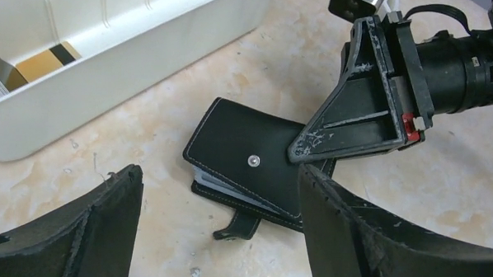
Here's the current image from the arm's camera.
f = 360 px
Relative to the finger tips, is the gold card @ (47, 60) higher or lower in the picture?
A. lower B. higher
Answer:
B.
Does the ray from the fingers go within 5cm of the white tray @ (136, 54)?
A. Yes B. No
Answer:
B.
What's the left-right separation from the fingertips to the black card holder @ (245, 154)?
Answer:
right by 2.0cm
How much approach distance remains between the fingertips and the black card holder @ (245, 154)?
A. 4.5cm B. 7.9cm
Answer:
B.
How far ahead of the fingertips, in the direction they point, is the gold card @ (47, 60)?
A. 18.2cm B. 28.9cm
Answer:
A.
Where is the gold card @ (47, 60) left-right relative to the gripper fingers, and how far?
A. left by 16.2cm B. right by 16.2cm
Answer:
A.
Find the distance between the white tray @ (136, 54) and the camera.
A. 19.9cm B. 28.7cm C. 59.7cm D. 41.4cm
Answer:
B.
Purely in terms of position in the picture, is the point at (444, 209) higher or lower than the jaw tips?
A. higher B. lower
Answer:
B.
